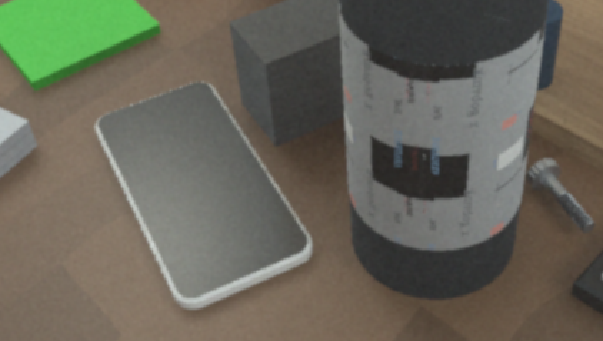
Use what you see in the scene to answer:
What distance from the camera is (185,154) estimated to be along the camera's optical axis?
1.768 ft

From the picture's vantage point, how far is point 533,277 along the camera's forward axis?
471 mm

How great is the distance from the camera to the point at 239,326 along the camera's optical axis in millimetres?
465

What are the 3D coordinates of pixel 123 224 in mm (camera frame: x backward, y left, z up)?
(-517, 98, -30)

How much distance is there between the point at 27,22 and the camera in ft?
2.099

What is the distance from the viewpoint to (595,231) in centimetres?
48.8

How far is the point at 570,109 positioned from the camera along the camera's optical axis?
532mm

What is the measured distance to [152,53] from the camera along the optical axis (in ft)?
2.031

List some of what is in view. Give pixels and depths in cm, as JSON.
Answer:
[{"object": "tile", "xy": [67, 26], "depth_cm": 63.3}, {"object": "bolt", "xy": [549, 181], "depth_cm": 49.8}]

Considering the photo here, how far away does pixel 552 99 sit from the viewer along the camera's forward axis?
539 millimetres
